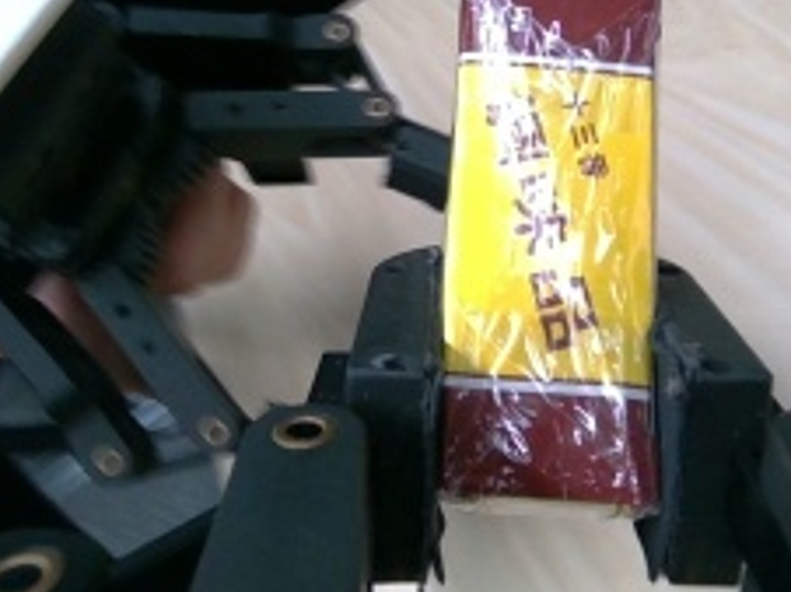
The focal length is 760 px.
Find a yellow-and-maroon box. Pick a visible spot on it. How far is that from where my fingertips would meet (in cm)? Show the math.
Where the fingertips would meet: at (507, 296), depth ≈ 11.2 cm
Yellow-and-maroon box: at (547, 250), depth ≈ 8.6 cm
Forward = object depth - fingertip depth = 8.6 - 11.2 = -2.6 cm
Right of the fingertips ≈ 0.3 cm
Down from the fingertips ≈ -0.7 cm
Distance = √(forward² + right² + down²) = √((-2.6)² + 0.3² + (-0.7)²) = 2.7 cm
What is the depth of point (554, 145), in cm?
8.9
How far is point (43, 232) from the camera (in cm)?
16.6
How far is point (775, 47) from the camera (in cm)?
28.6
